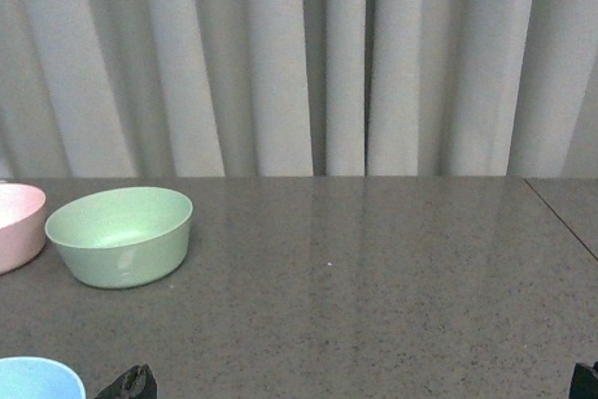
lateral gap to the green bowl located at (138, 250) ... 5.3 in left
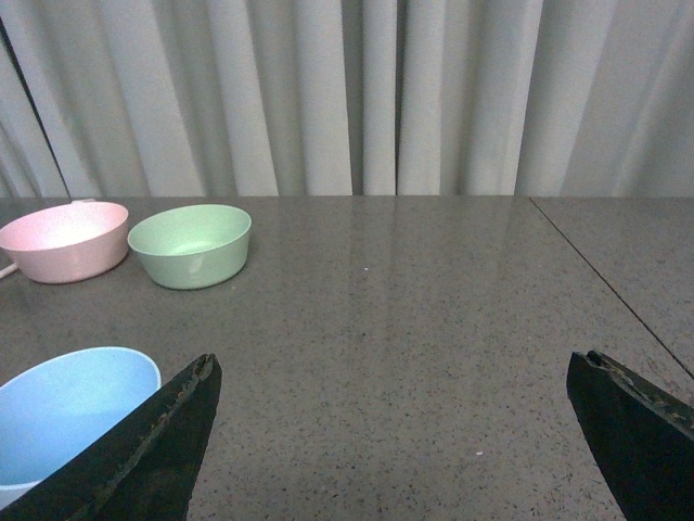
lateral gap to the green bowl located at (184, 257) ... 6.0 in left
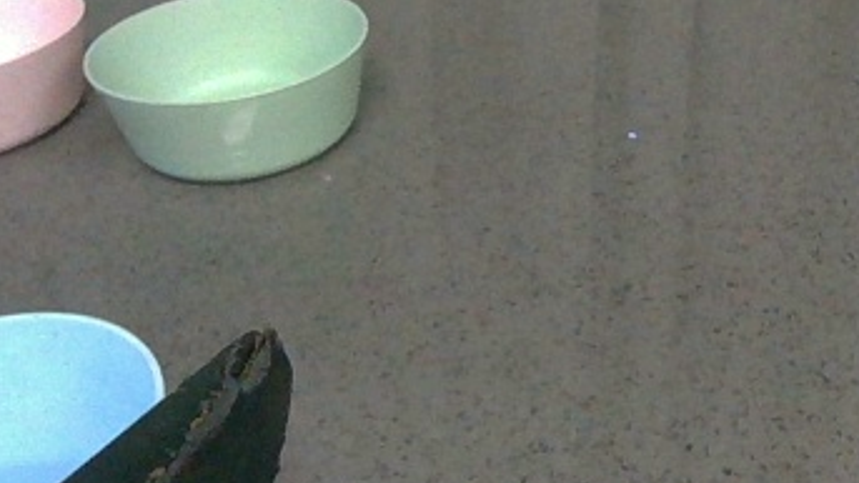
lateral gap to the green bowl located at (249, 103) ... 5.4 in left
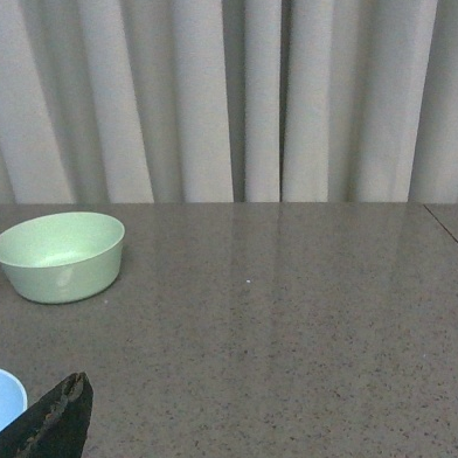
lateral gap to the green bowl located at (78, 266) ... 5.3 in left
